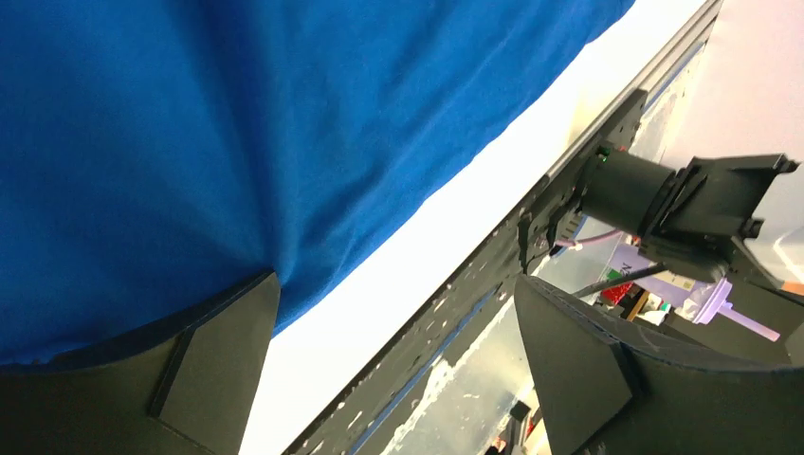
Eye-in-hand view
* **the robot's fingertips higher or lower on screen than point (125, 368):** higher
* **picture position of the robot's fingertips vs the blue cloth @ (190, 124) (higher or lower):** lower
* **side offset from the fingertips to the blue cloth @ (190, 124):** 0.051 m left
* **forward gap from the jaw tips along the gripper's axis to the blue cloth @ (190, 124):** 0.006 m
